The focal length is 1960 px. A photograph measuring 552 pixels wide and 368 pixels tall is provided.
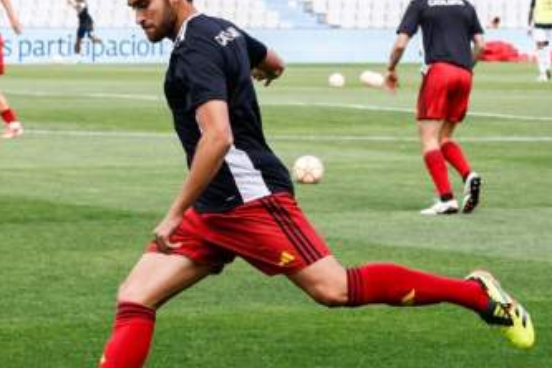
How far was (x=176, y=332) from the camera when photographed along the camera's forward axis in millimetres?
9558

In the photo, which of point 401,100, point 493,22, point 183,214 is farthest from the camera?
point 493,22

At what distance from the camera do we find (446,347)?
9224mm

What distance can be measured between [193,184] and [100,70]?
38803 millimetres

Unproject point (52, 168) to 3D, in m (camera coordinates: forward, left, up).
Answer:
(19.13, 2.19, 0.15)

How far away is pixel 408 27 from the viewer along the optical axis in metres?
15.9

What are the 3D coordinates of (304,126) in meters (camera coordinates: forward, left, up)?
(25.55, -0.37, 0.74)

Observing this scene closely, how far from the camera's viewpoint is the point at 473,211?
15.5 metres

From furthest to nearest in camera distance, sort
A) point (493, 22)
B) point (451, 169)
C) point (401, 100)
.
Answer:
point (493, 22)
point (401, 100)
point (451, 169)

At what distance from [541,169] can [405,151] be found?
8.48ft

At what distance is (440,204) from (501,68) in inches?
1340

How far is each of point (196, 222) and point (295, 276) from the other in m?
0.41

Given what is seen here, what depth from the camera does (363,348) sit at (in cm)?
916

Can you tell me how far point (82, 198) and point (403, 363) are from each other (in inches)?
311

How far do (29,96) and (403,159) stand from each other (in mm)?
13077

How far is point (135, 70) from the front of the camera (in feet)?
150

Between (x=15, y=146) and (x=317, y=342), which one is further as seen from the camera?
(x=15, y=146)

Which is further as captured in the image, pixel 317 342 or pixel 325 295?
pixel 317 342

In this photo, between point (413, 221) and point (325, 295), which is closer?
point (325, 295)

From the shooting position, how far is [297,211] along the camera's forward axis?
7086 mm

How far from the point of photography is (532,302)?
10.7 meters

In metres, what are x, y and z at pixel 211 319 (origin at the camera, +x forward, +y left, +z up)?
(10.00, 0.33, -0.69)

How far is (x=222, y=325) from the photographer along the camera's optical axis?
9.79 meters
